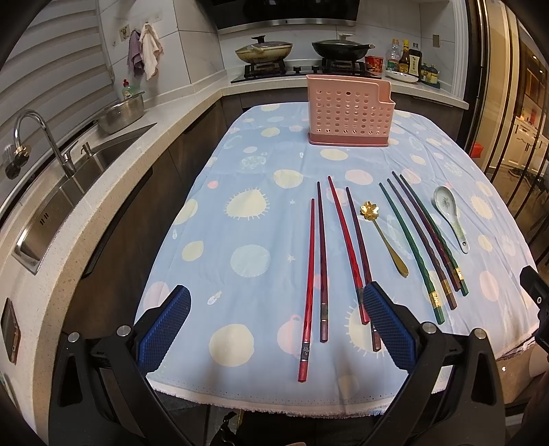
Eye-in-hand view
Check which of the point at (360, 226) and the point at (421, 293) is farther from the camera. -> the point at (360, 226)
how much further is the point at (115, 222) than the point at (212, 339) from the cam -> 130 mm
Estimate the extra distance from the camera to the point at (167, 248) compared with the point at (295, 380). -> 122 mm
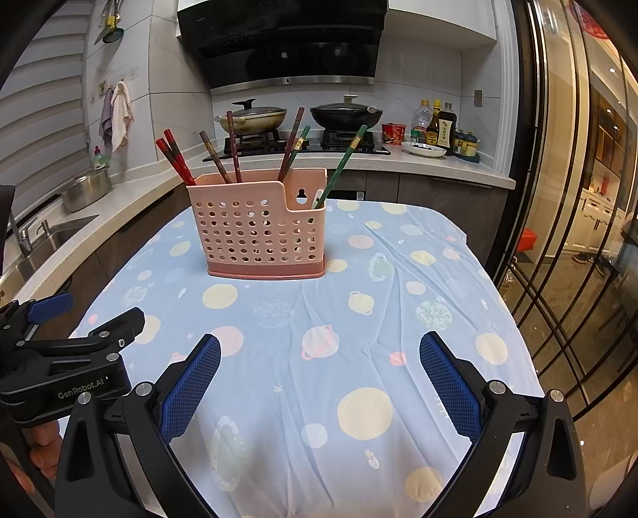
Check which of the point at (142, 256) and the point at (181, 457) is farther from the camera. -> the point at (142, 256)
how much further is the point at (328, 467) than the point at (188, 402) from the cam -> 86 mm
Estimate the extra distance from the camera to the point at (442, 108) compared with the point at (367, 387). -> 721 mm
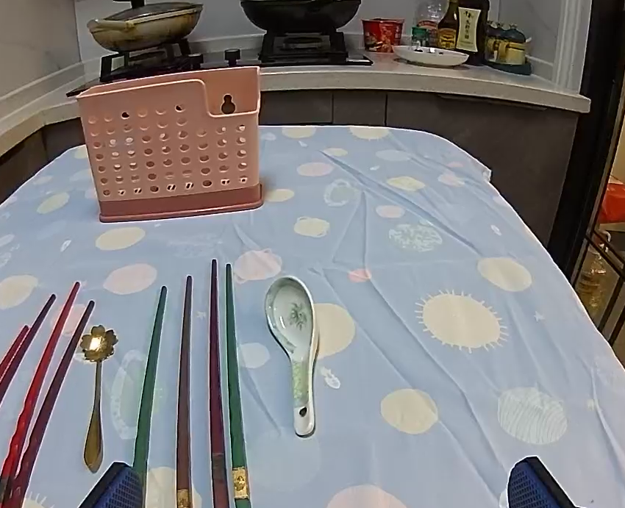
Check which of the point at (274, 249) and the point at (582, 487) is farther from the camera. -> the point at (274, 249)
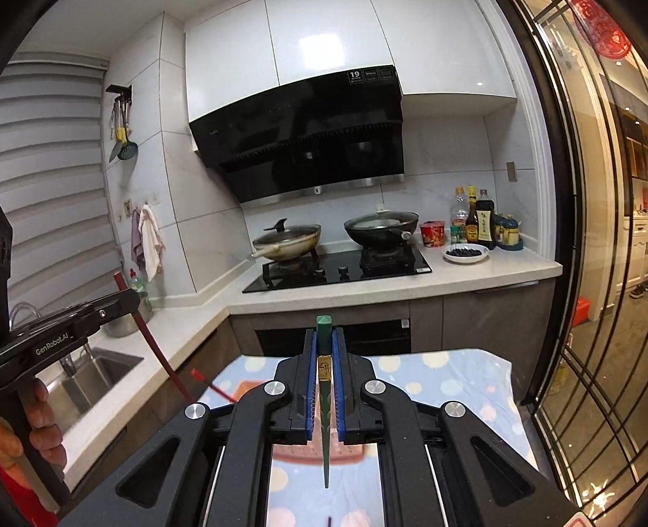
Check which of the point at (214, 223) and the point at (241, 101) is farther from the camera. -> the point at (214, 223)
